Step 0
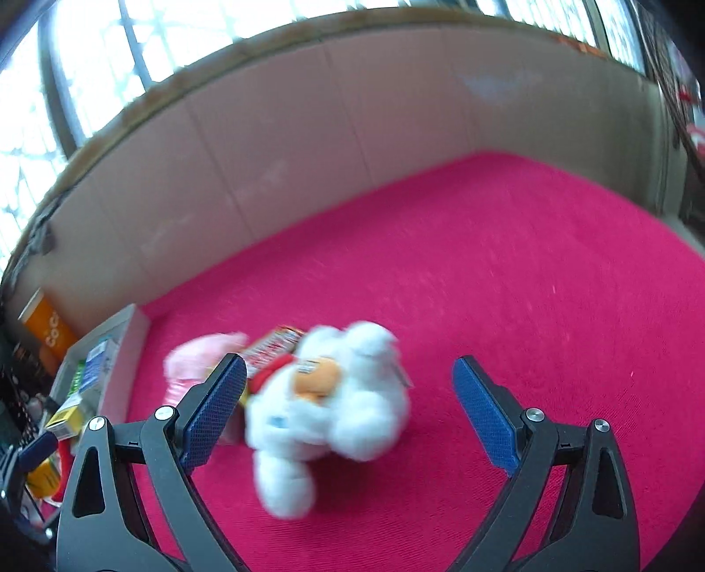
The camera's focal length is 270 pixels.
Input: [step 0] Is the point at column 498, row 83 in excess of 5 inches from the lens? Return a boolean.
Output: True
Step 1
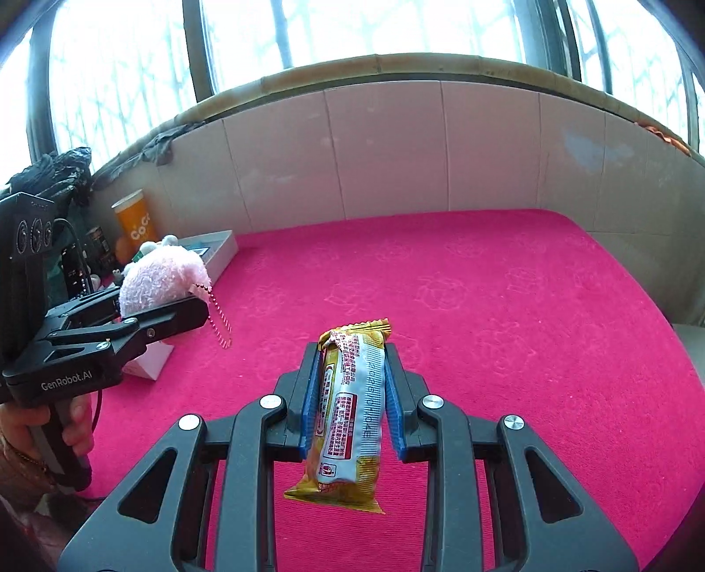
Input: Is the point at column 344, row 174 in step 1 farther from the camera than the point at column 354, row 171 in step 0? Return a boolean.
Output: True
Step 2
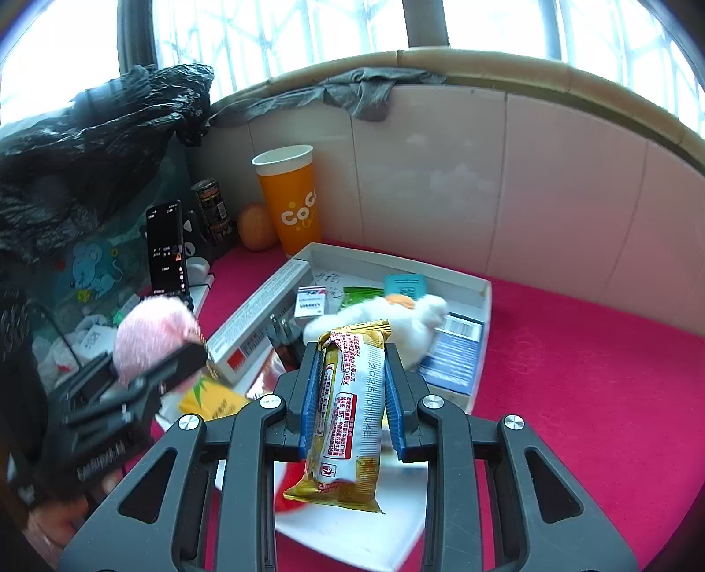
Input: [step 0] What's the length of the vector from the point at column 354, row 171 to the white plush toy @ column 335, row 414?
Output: 13.6 inches.
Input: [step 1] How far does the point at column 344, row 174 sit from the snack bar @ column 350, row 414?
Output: 17.1 inches.
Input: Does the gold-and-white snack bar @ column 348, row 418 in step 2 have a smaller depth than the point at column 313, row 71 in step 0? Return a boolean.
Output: True
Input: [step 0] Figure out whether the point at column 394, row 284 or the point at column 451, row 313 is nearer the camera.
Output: The point at column 451, row 313.
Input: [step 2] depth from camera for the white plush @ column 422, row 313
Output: 7.6 inches.
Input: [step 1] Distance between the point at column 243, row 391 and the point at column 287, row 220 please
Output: 14.3 inches.
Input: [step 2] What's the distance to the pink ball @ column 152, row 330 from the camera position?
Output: 5.0 inches.
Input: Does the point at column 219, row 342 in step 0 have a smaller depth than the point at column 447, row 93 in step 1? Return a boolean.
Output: True
